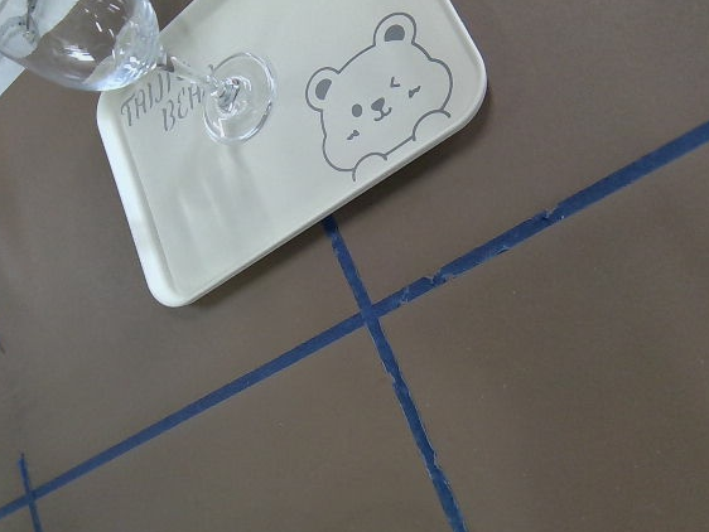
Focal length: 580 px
distance from camera to the spot at pixel (533, 71): 35.4cm.
distance from camera to the spot at pixel (694, 221): 30.7cm.
distance from camera to the spot at pixel (62, 502): 52.8cm.
distance from camera to the spot at pixel (367, 488): 38.4cm.
distance from camera to the spot at pixel (110, 391): 50.8cm.
distance from camera to the spot at pixel (112, 284): 51.6cm.
depth reading for the spot at pixel (250, 284): 44.4cm.
Distance (the spot at pixel (62, 502), the spot at pixel (250, 284)): 28.8cm.
